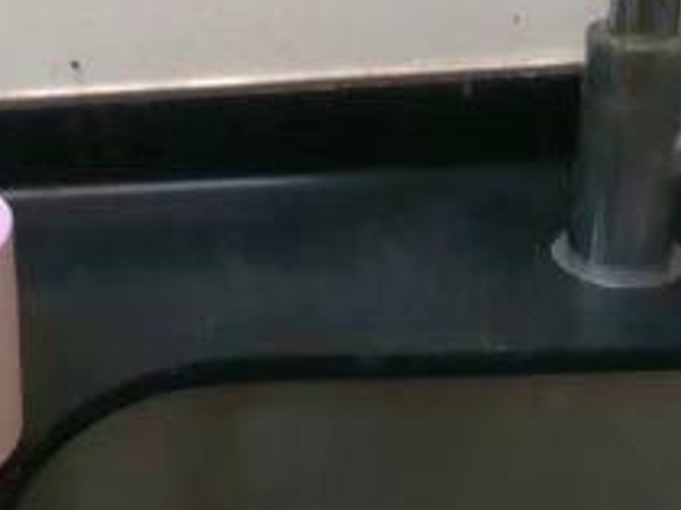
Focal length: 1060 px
Distance of the surface at (204, 405) from the lens? No need to be exact. Don't use digits.
Answer: three hundred eighty-four millimetres
So which is further, the surface at (204, 356) or the surface at (46, 104)?
Answer: the surface at (46, 104)
So how far away from us is the surface at (498, 501) in this picture? No need to be exact. Don't use digits.
Answer: four hundred seventeen millimetres
Let me know the depth of the surface at (372, 159). No need to be exact. Don't use digits.
Answer: five hundred millimetres
distance from camera to the surface at (488, 379)? No need to be exact. Don't use digits.
Answer: three hundred ninety-three millimetres
camera to the surface at (650, 217) distance pls
No need to be exact. Don't use digits.
Answer: four hundred sixteen millimetres
